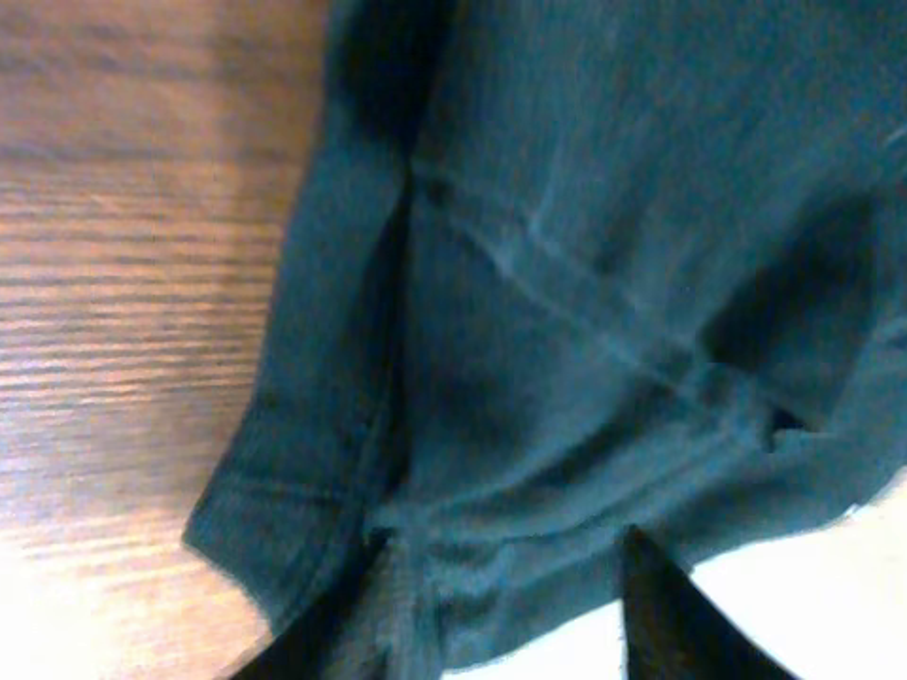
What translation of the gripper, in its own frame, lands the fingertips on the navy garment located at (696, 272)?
Right 3.7 centimetres, then up 3.0 centimetres, then forward 4.7 centimetres
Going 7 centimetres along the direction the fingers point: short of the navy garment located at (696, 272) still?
No
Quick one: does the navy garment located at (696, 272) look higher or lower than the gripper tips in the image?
Higher
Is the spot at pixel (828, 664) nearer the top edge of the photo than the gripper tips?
No
